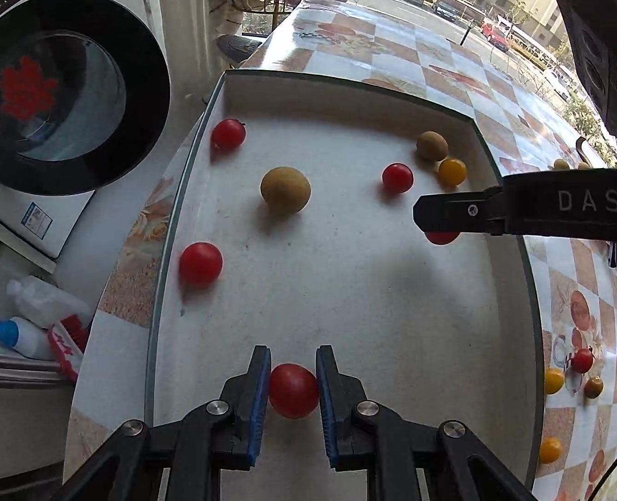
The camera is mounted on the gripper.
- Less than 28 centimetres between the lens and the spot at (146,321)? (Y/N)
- Y
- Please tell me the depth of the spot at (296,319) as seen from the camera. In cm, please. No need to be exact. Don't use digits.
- Fourteen centimetres
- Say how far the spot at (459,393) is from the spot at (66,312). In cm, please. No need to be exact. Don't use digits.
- Seventy-six centimetres
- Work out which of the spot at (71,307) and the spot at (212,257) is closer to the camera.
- The spot at (212,257)
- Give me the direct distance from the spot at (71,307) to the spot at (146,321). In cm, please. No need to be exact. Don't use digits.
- Sixty-four centimetres
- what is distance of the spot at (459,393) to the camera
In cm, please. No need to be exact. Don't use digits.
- Thirteen centimetres
